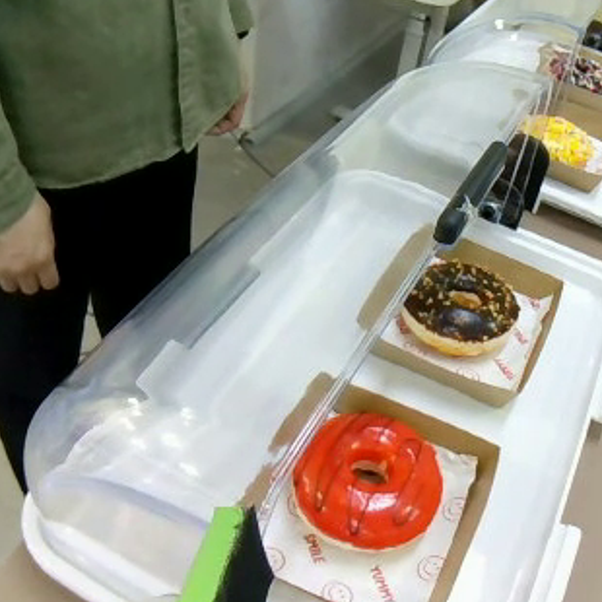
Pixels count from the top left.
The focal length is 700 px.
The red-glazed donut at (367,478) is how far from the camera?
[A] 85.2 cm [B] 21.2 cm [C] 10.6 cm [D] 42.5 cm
[D]
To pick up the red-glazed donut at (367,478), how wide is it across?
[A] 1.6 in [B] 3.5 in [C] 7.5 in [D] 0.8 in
[B]
